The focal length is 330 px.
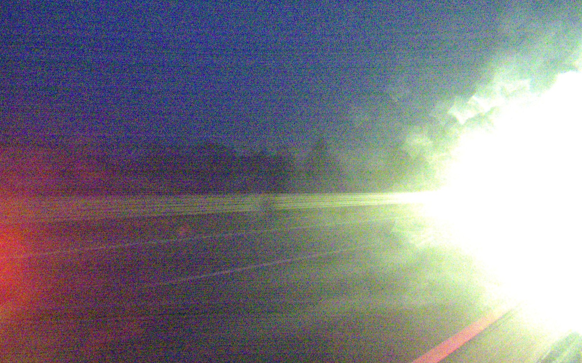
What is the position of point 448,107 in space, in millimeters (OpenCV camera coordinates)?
(1282, -581, 2699)

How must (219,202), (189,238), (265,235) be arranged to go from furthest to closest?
(219,202), (265,235), (189,238)

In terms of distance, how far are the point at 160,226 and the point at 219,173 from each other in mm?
58295

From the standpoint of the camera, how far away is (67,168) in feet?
8.12

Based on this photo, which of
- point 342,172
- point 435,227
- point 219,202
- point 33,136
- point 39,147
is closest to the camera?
point 33,136

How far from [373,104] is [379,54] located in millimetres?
187

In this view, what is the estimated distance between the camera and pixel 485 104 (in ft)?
7.83

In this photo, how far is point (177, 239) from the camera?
898 cm

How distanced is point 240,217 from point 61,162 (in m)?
11.7

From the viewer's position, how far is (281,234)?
9997 mm

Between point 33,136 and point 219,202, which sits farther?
point 219,202

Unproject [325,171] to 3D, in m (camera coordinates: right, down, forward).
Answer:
(6.83, -1.91, 65.59)

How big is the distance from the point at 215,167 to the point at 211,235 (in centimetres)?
6089

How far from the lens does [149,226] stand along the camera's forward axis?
11464 millimetres

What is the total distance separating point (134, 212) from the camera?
1148 cm

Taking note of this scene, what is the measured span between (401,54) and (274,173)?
233 feet

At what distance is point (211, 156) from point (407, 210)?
56.3m

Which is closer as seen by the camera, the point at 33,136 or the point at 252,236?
the point at 33,136

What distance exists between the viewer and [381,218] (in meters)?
14.6

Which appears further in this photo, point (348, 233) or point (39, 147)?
point (348, 233)

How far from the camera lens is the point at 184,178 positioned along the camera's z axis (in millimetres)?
67433

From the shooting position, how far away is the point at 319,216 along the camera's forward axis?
16.4 metres

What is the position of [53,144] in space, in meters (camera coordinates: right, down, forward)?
(-1.74, -0.26, 2.45)
